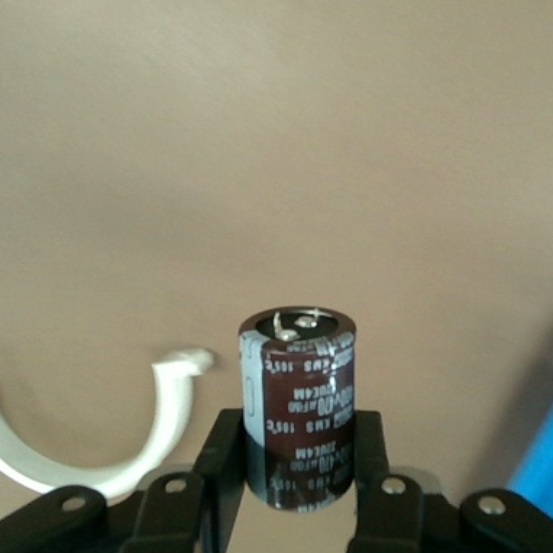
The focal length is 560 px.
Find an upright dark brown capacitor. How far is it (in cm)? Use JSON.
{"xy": [300, 374], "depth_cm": 13.5}
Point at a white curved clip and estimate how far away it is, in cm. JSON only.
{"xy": [77, 472], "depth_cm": 39.9}
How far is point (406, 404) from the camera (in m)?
0.362
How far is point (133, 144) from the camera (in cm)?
35.8
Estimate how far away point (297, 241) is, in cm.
35.4
